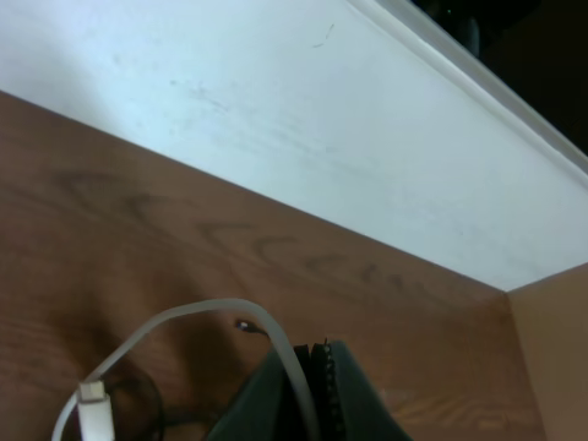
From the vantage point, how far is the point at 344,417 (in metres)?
0.061

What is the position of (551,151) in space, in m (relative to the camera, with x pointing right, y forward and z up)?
(0.416, 0.622, 0.112)

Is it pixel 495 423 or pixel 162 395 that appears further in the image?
pixel 495 423

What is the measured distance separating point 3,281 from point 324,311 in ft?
1.470

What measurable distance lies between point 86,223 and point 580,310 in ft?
3.476

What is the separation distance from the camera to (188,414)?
1.585 ft

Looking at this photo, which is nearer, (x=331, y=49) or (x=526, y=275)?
(x=331, y=49)

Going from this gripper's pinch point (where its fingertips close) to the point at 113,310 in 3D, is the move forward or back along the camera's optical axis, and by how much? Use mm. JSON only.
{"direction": "forward", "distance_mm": 392}

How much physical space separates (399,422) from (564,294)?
1.972 ft

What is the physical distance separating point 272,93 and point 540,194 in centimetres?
52.9

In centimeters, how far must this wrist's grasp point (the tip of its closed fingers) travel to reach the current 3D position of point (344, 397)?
3.0

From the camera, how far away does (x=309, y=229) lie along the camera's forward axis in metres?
0.747

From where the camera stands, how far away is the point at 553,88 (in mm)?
1005

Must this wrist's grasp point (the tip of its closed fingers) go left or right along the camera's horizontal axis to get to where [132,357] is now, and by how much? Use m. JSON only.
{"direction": "left", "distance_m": 0.193}

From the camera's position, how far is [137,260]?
531 mm

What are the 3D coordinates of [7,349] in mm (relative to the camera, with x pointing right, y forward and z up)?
(-291, 412, -132)

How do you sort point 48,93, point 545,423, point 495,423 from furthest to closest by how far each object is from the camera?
1. point 545,423
2. point 495,423
3. point 48,93

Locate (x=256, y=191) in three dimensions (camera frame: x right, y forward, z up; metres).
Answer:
(-0.065, 0.710, 0.051)

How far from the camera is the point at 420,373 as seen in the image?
0.751 metres

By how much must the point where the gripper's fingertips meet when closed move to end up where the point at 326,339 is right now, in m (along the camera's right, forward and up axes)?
(0.051, 0.561, -0.164)

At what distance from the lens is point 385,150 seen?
0.615 meters

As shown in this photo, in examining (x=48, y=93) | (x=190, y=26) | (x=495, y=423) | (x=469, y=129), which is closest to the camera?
(x=190, y=26)

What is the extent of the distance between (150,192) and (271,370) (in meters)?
0.554

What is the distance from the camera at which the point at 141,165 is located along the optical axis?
0.599 m

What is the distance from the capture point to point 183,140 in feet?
1.970

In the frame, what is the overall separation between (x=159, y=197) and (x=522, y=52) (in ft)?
3.755

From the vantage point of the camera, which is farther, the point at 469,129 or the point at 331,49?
the point at 469,129
